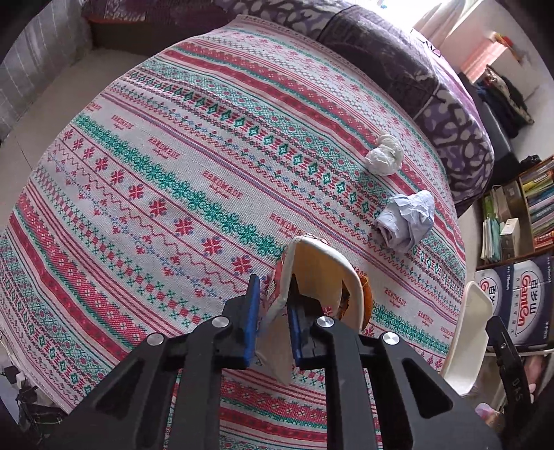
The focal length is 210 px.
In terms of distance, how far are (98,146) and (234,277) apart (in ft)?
0.631

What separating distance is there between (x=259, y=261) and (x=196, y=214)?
6.3cm

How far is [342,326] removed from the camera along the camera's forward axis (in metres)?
0.073

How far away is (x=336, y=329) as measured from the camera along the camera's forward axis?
7.1cm

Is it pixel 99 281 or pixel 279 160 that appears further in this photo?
pixel 279 160

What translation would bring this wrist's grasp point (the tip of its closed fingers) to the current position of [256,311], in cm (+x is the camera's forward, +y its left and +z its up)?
(-4.1, 0.7, -0.2)

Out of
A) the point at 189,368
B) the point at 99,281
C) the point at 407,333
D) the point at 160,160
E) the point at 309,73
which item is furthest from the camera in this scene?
the point at 309,73

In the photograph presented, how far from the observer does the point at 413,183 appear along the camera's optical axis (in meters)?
0.239

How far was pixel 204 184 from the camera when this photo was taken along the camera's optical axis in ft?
0.566

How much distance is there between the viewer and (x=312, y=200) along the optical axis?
0.194 m

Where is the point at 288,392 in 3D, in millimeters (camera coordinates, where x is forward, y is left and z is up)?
(144, -14, -140)

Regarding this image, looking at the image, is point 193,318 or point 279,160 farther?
point 279,160

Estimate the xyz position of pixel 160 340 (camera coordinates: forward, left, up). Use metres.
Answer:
(0.062, 0.041, -0.040)

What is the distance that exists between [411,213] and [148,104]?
11.70 inches

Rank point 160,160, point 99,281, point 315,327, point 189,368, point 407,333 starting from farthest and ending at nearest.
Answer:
point 407,333
point 160,160
point 99,281
point 315,327
point 189,368

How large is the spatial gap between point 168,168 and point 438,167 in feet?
1.395

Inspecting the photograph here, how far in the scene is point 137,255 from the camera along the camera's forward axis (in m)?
0.143

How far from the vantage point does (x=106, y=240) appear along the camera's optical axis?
0.137m

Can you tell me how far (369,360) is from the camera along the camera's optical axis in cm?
6.3

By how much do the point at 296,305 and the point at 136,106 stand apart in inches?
9.72

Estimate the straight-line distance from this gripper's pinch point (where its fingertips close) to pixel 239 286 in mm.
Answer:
40

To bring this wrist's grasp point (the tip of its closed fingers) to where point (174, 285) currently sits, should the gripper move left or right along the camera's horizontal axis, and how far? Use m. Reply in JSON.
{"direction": "left", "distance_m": 0.075}

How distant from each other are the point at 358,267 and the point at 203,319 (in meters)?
0.145

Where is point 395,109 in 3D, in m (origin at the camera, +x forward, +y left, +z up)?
(0.288, -0.216, 0.212)

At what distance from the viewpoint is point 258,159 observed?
0.190 m

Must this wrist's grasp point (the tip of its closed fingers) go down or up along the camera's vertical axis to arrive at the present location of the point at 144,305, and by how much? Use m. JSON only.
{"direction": "down", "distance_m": 0.024}

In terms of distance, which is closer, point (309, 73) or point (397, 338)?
point (397, 338)
